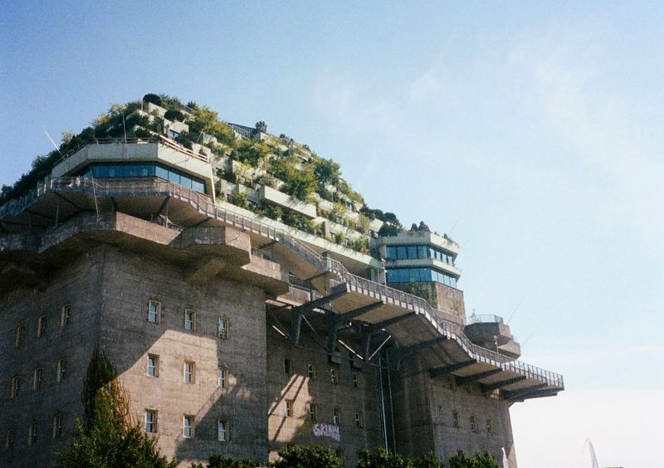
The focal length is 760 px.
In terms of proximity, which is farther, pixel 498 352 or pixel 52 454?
pixel 498 352

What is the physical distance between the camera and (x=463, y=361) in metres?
68.9

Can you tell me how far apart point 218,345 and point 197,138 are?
28.0 meters

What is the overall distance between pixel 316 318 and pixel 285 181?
19.7 m

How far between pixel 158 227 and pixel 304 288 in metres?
16.4

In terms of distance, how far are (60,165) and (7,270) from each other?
421 inches

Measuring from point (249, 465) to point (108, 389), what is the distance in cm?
1143

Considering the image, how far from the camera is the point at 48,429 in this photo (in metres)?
47.6

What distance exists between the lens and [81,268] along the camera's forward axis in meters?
50.9

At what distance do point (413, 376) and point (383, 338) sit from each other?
4.49m

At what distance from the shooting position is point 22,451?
4891 cm

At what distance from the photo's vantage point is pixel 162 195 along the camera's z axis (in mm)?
53188

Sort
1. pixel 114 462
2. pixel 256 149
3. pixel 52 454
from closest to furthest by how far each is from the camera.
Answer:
pixel 114 462
pixel 52 454
pixel 256 149

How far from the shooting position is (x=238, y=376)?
5344 centimetres

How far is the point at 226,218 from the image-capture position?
56.7 meters

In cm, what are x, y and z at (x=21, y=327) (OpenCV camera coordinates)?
(-2223, 669, 5431)

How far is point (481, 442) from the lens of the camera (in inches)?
2896

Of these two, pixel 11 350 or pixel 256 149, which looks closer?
pixel 11 350

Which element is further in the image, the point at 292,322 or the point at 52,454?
the point at 292,322

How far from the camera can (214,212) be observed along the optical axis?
184 feet

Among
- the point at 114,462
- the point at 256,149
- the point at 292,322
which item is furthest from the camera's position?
the point at 256,149

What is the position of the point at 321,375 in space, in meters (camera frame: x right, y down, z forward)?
(-0.88, 12.00, 64.25)

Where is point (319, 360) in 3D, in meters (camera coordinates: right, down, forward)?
(-1.03, 10.82, 64.75)
